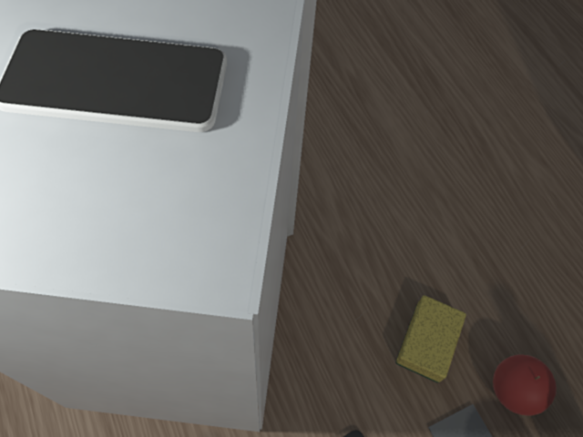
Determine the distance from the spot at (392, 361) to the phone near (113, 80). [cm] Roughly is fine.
approx. 56 cm

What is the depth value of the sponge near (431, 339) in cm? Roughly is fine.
approx. 76 cm

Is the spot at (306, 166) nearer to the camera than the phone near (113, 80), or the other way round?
the phone near (113, 80)

